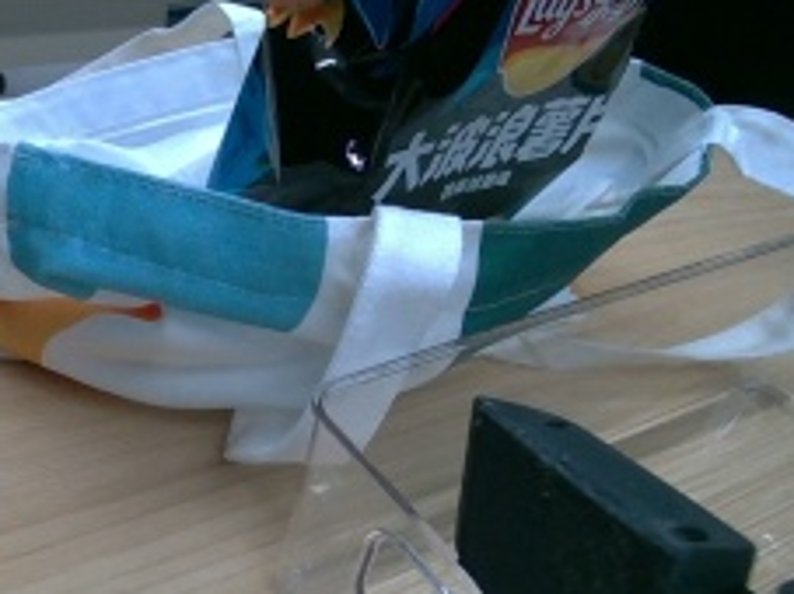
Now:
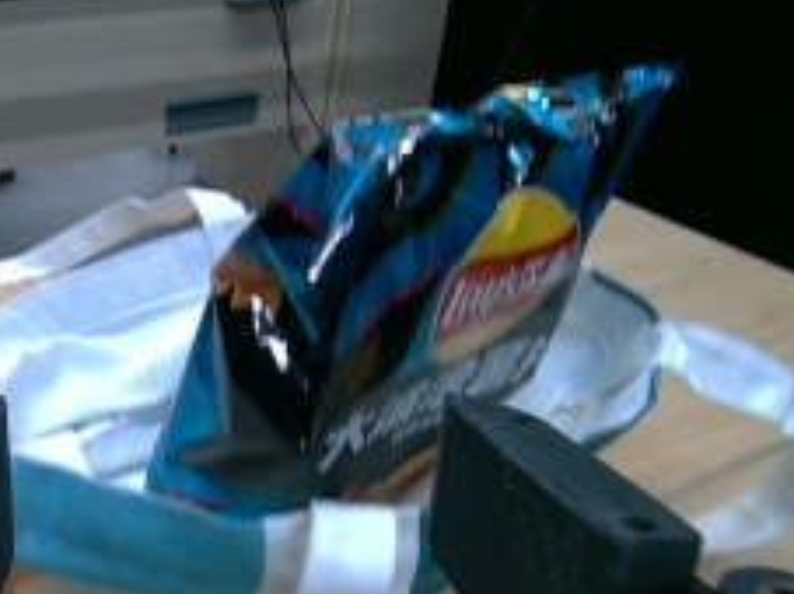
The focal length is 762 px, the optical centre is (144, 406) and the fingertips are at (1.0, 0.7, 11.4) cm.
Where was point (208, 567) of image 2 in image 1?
[264, 271]
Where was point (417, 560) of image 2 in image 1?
[473, 288]
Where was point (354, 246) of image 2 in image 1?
out of view
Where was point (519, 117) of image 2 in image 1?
out of view
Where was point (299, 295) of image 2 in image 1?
out of view
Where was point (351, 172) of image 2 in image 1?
out of view
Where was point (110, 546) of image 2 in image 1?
[162, 250]
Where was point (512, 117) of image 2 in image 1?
out of view
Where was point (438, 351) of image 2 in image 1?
[508, 67]
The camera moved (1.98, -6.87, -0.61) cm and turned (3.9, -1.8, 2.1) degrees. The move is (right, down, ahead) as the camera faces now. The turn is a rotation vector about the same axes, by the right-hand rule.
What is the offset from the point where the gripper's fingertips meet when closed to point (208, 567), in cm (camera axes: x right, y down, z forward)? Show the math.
Same point in image 1: (264, 271)
Lens distortion: small
Without the rotation = (264, 271) rotated by (-3.9, 1.8, -2.1) degrees = (283, 319)
Parallax in y = 319 − 567 = -248 px
Pixels from centre = 319 − 406 = -87 px
Depth = (focal length × move down − pixels from centre × move ahead) / parallax = (762 × (-6.87) − (-87) × (-0.61)) / (-248) = (-5234.94 − 53.07) / (-248) = -5288.01 / (-248) = 21.3 cm
Right of the camera = (x − centre x) × depth / focal length = (208 − 144) × 21.3 / 762 = 1.8 cm
Down from the camera = (y − centre y) × depth / focal length = (567 − 406) × 21.3 / 762 = 4.5 cm
Offset = (right, down, depth) − fingertips = (1.8, 4.5, 21.3) − (1.0, 0.7, 11.4) = (0.8, 3.8, 9.9) cm
If I closed now, would that point be between the fingertips? no
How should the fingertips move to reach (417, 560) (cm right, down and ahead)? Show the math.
Same point in image 1: (473, 288)
Lens distortion: small
Without the rotation = (473, 288) rotated by (-3.9, 1.8, -2.1) degrees = (495, 327)
Parallax in y = 327 − 560 = -233 px
Pixels from centre = 327 − 406 = -79 px
Depth = (focal length × move down − pixels from centre × move ahead) / parallax = (762 × (-6.87) − (-79) × (-0.61)) / (-233) = (-5234.94 − 48.19) / (-233) = -5283.13 / (-233) = 22.7 cm
Right of the camera = (x − centre x) × depth / focal length = (417 − 144) × 22.7 / 762 = 8.1 cm
Down from the camera = (y − centre y) × depth / focal length = (560 − 406) × 22.7 / 762 = 4.6 cm
Offset = (right, down, depth) − fingertips = (8.1, 4.6, 22.7) − (1.0, 0.7, 11.4) = (7.1, 3.9, 11.3) cm
If I closed now, would that point be between the fingertips? no
